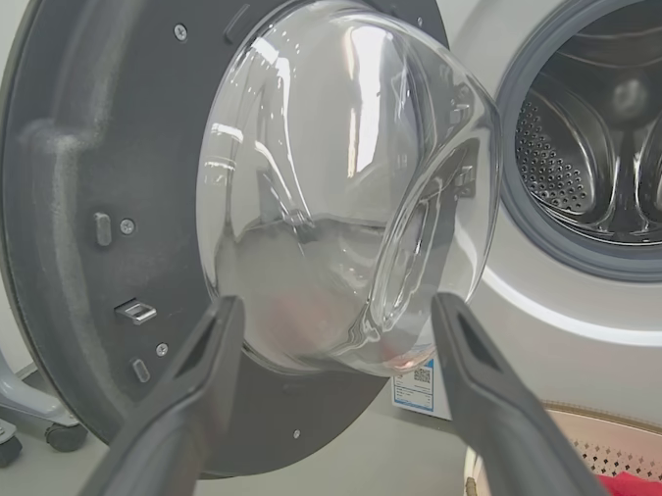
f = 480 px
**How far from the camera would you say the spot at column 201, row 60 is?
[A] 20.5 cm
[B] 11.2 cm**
A

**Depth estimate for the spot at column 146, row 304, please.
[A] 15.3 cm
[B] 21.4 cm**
B

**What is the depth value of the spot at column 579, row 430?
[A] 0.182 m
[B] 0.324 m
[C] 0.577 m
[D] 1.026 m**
C

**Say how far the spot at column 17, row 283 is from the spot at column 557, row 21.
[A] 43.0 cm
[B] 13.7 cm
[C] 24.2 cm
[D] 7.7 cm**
A

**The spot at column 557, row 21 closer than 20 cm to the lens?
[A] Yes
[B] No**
B

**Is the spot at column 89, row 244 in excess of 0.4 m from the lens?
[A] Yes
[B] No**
B

